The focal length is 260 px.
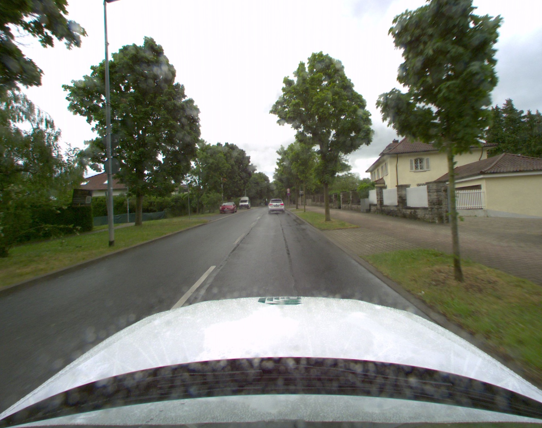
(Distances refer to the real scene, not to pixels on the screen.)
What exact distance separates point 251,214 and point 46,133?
654 inches

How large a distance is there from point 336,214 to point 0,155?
19.3 meters

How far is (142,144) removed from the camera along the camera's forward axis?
17652 millimetres

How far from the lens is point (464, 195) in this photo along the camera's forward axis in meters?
20.2

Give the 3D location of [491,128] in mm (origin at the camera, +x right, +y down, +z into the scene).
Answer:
(40666, -15529, 46948)

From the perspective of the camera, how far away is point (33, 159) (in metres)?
13.5

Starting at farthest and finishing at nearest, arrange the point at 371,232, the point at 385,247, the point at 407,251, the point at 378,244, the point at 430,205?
1. the point at 430,205
2. the point at 371,232
3. the point at 378,244
4. the point at 385,247
5. the point at 407,251

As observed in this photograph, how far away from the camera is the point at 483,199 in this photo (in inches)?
781

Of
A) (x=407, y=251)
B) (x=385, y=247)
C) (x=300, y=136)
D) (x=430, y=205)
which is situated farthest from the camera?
(x=300, y=136)

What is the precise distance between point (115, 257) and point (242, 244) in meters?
3.61

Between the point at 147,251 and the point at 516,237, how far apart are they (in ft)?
34.0

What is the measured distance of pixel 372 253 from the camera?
6439 millimetres

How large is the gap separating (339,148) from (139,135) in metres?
12.8

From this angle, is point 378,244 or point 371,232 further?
point 371,232

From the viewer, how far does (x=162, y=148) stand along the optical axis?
15.6 m

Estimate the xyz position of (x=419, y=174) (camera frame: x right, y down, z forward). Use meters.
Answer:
(17.95, -4.71, 31.15)

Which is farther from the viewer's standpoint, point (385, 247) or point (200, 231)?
point (200, 231)

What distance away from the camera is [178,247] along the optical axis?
853 centimetres

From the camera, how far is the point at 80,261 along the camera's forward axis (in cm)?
639

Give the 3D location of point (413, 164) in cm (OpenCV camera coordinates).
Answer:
(1723, -593, 3120)

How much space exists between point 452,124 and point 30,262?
9474 millimetres

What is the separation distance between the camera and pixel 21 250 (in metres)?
9.26

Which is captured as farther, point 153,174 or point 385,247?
point 153,174
